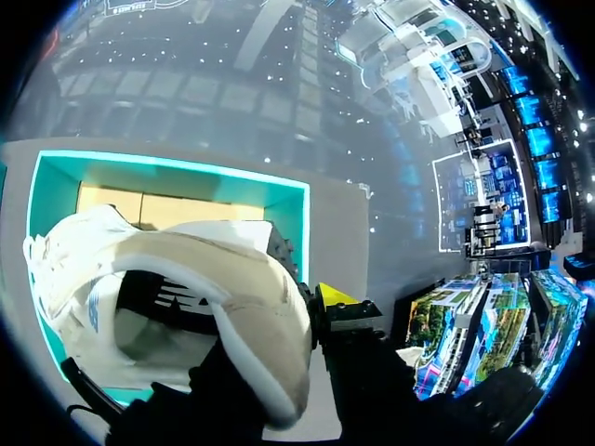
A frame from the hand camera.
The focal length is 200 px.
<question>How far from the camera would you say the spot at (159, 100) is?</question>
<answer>25.5 centimeters or so.</answer>
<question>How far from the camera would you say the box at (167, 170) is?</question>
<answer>16.3 centimeters or so.</answer>
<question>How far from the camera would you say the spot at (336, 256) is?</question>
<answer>42.5 centimeters or so.</answer>
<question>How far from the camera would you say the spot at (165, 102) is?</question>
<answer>26.2 centimeters or so.</answer>
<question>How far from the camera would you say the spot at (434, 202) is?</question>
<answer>222.8 centimeters or so.</answer>
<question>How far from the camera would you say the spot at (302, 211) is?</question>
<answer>22.8 centimeters or so.</answer>
